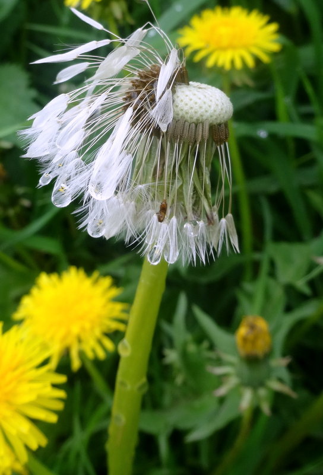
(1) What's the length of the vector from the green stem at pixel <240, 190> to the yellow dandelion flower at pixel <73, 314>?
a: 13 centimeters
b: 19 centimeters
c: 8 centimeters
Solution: c: 8 centimeters
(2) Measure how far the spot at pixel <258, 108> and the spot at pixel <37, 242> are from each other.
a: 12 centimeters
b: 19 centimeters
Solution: a: 12 centimeters
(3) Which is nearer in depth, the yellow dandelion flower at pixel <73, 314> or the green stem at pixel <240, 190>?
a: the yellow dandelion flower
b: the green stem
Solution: a: the yellow dandelion flower
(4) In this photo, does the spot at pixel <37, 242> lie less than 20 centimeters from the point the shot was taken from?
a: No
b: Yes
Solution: a: No
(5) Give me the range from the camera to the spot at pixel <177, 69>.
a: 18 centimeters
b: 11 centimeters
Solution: a: 18 centimeters
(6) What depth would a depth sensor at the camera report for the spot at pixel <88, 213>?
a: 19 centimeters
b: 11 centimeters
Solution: a: 19 centimeters
